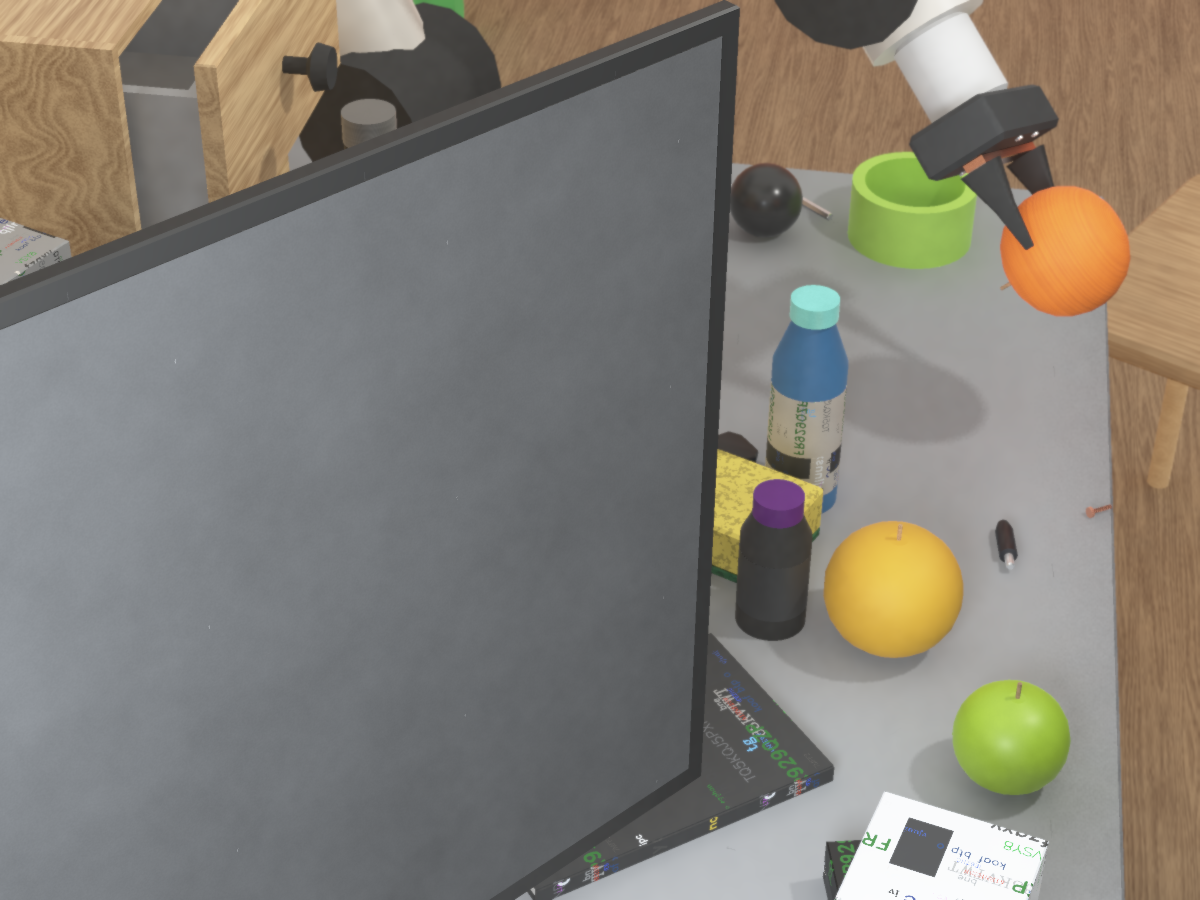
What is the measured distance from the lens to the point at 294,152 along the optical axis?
70.02 inches

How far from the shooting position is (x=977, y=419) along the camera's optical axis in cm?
148.3

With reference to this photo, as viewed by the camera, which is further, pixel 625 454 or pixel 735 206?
pixel 735 206

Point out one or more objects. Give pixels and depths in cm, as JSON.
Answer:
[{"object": "bottle", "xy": [809, 393], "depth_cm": 133.7}]

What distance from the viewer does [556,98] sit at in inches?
28.71

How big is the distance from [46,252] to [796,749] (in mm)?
482

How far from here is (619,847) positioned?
1.145 m

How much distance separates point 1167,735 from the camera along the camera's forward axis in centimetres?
249.5

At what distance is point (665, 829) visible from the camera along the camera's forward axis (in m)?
1.156

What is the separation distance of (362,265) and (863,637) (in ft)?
2.036

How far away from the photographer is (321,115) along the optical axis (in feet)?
5.031

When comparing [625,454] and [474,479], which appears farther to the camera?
[625,454]

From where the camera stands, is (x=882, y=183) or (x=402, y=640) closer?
(x=402, y=640)

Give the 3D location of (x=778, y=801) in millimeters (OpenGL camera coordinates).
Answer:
(97, -192, -1187)

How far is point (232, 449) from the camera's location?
69.9 centimetres

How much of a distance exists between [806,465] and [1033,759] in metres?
0.280

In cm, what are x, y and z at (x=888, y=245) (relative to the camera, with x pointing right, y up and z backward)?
(21.7, 15.4, -163.4)

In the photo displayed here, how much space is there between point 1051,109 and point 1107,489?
9.82 inches
